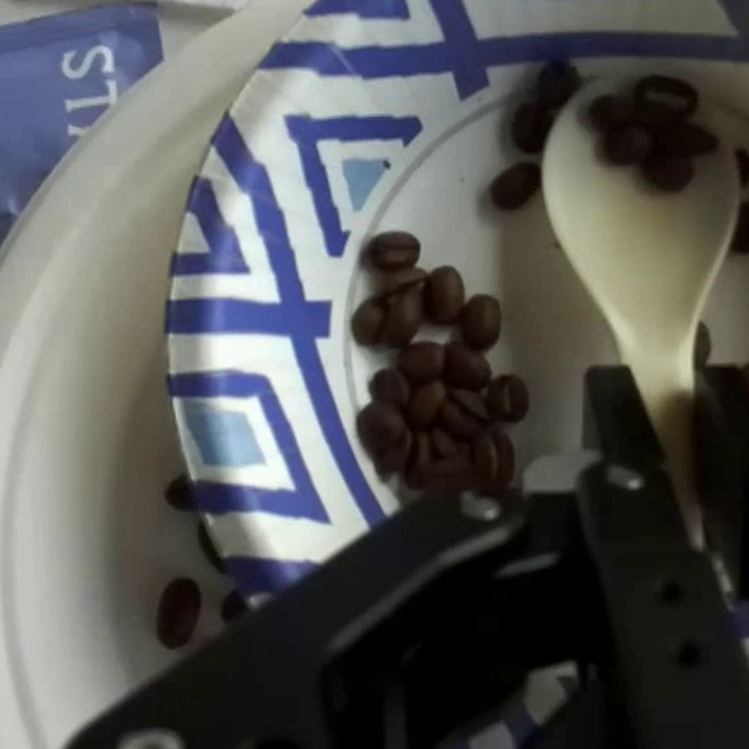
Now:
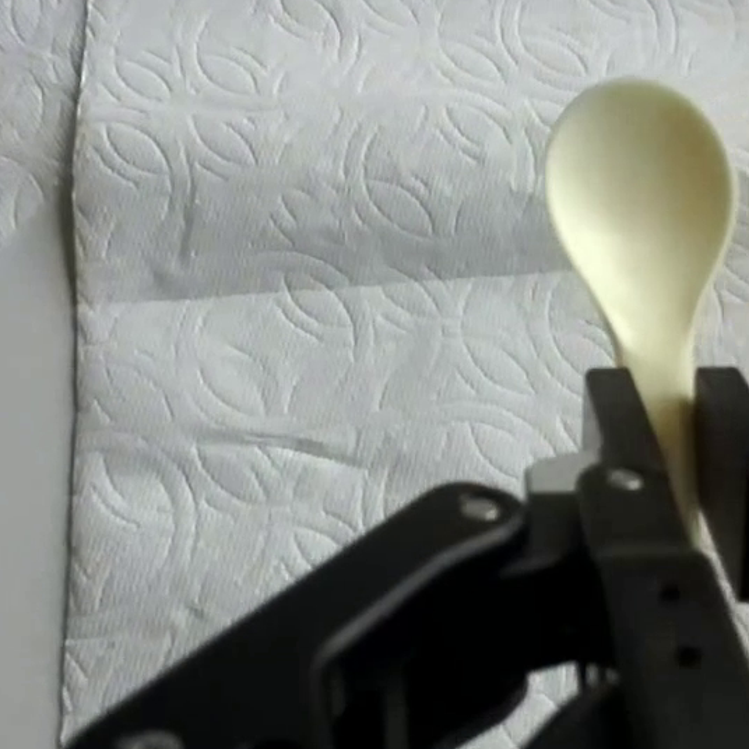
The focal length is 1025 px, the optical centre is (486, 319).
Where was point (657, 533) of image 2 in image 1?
on the gripper
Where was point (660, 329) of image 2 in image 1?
moved
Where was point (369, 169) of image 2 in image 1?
out of view
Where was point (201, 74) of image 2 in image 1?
out of view
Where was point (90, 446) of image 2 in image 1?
out of view
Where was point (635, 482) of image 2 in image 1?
on the gripper
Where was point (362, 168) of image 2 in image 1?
out of view
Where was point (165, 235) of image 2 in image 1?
out of view
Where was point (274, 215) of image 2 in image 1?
out of view
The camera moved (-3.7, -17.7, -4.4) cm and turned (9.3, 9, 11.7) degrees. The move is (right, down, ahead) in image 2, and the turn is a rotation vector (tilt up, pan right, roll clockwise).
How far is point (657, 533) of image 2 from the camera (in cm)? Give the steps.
In image 1: it moves with the camera, so can't triangulate
Estimated depth ≈ 11.5 cm
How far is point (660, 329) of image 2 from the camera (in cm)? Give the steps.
In image 1: it moved, so can't triangulate
Estimated depth ≈ 17.6 cm
